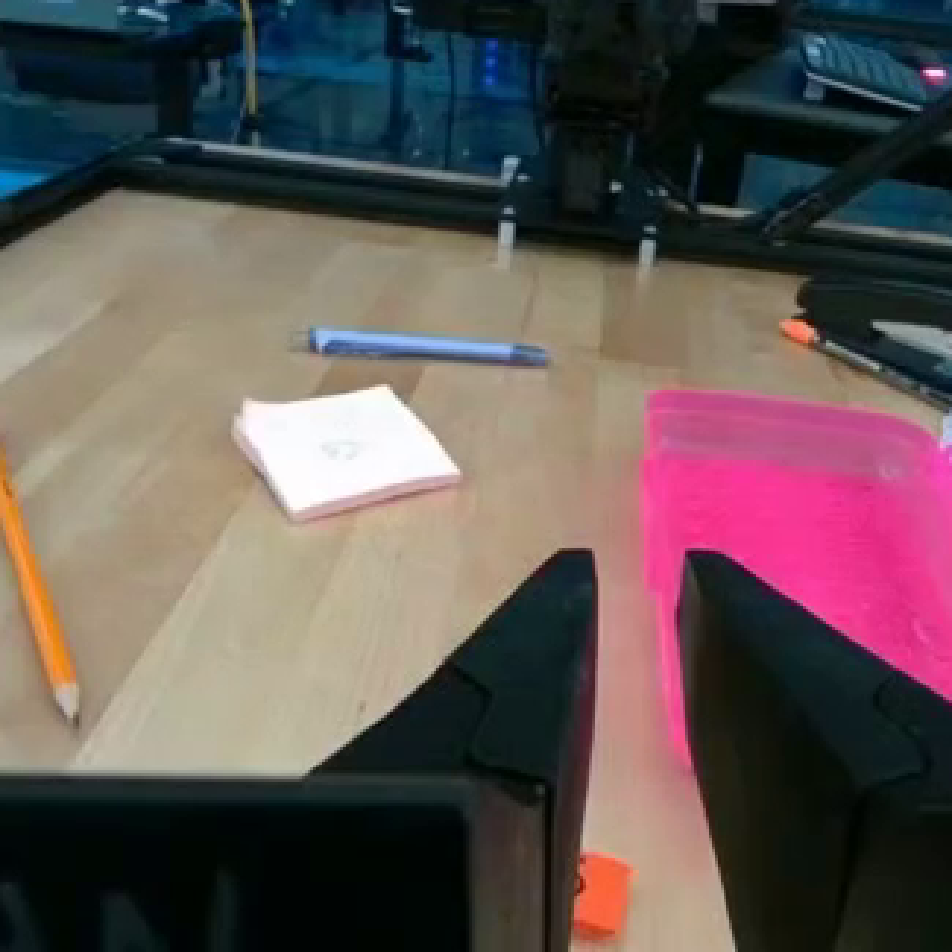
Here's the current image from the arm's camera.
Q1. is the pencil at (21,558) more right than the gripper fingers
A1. No

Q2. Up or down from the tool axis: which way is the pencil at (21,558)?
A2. down

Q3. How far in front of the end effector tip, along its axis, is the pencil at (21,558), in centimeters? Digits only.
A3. 19.9

